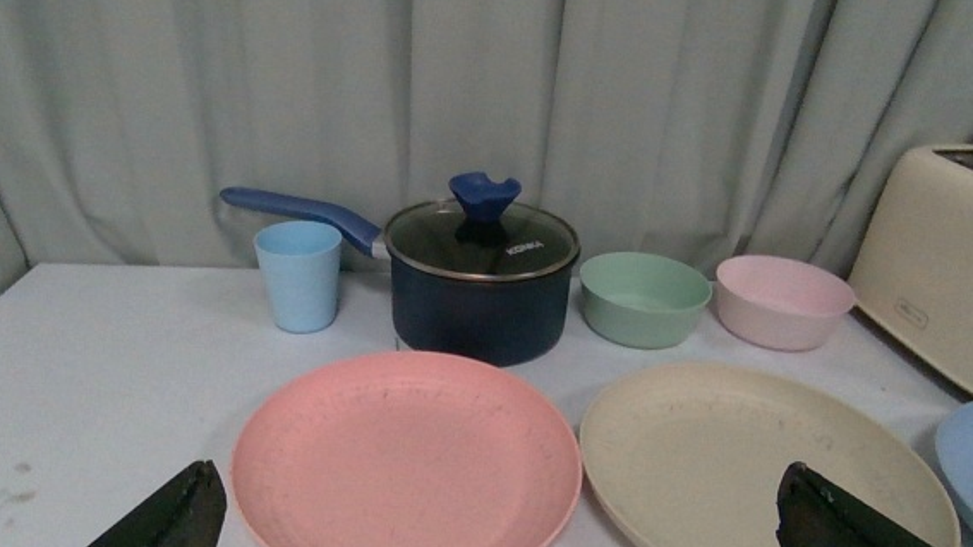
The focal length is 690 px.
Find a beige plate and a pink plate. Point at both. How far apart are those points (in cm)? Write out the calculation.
Beige plate: at (757, 479), depth ≈ 46.2 cm
Pink plate: at (405, 468), depth ≈ 46.7 cm
Difference in the image plane ≈ 23.9 cm
Depth difference = 46.7 − 46.2 = 0.5 cm
Total distance = √(difference in the image plane² + depth difference²) = √(23.9² + 0.5²) = 23.9 cm
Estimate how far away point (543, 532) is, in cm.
40.0
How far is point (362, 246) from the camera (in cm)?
62.6
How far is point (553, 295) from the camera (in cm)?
56.4
